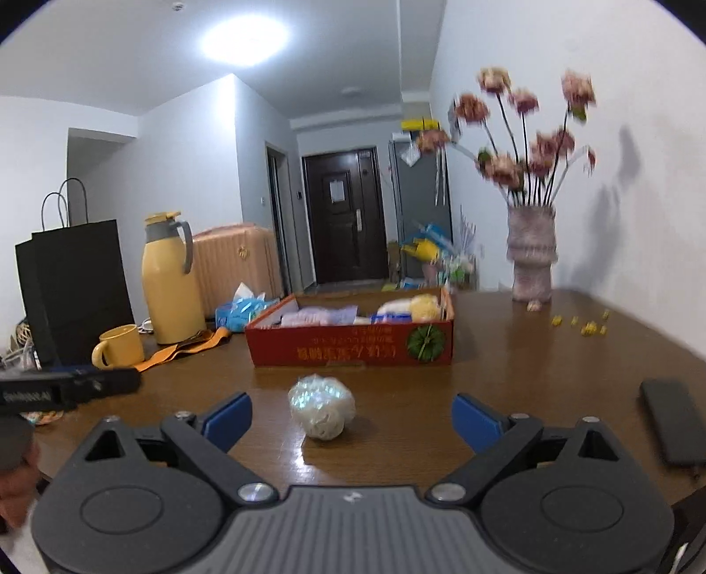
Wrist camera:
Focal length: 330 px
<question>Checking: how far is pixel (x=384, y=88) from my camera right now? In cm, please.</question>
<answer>343.2 centimetres.</answer>
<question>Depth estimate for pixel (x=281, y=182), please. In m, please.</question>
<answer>4.134 metres.</answer>
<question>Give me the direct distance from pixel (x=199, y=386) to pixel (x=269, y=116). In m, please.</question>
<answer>4.156 metres.</answer>
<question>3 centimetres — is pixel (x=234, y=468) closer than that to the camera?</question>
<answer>No.</answer>
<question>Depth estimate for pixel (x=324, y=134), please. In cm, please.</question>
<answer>454.5 centimetres.</answer>
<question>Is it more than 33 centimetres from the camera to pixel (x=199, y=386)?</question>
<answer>Yes.</answer>
